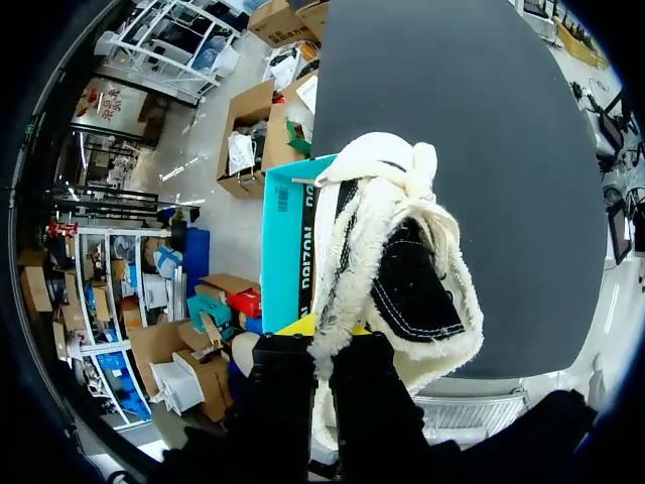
(1) In this picture, how far from the camera is the point at (249, 226)?
Solution: Around 1.62 m.
(2) Relative to the camera, is the point at (206, 274) nearer than the point at (185, 335)? Return a boolean.
Solution: False
(3) Find the distance between the point at (420, 98) and the camera.
Solution: Around 0.33 m.
(4) Is the point at (164, 151) or the point at (399, 81) the nearer one?
Solution: The point at (399, 81).
(5) Where along the depth axis is the point at (321, 94), counting from the camera?
Solution: Around 0.44 m.
